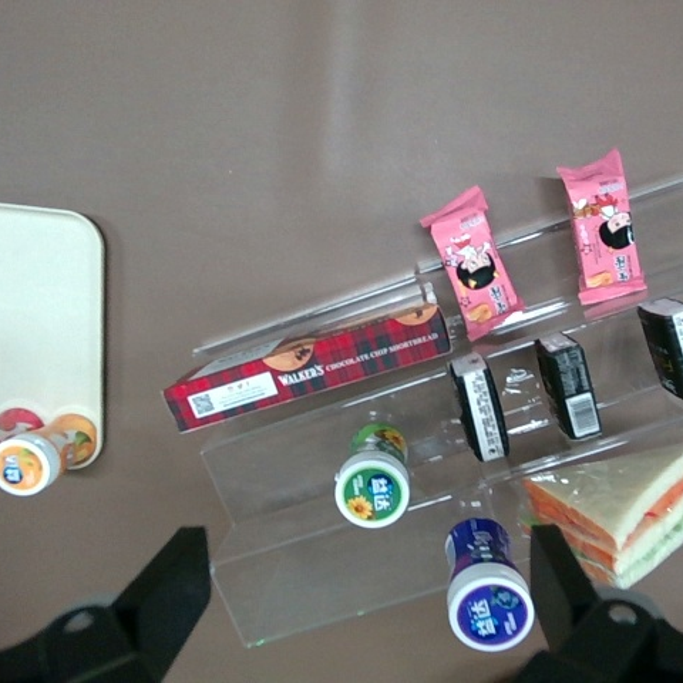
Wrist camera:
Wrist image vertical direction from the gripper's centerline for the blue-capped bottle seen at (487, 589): Down.
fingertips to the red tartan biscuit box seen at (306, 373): 30.3 centimetres.
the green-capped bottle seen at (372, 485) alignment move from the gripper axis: 1.9 centimetres left / 8.4 centimetres down.
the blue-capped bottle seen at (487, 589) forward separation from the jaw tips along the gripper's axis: 17.6 centimetres.
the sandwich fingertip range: 23.1 centimetres.
